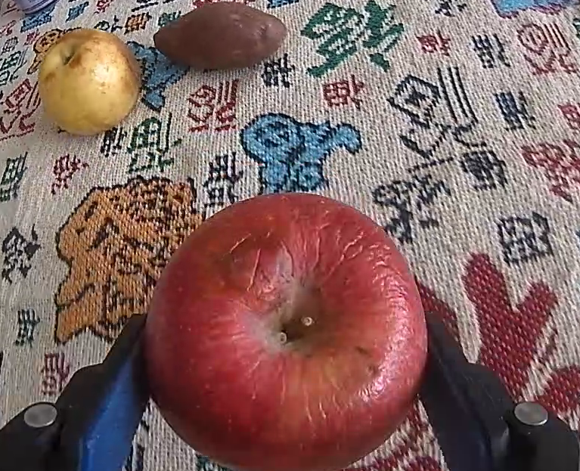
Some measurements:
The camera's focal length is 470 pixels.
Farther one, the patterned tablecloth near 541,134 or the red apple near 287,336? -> The patterned tablecloth is further.
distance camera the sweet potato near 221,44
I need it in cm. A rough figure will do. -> Somewhere near 24 centimeters.
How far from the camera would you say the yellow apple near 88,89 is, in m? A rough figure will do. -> Looks like 0.23 meters.
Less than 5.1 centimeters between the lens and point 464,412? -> No
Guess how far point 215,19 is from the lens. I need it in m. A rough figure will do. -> 0.23 meters or so.
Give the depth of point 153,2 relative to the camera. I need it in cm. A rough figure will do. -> Maybe 32 centimeters.
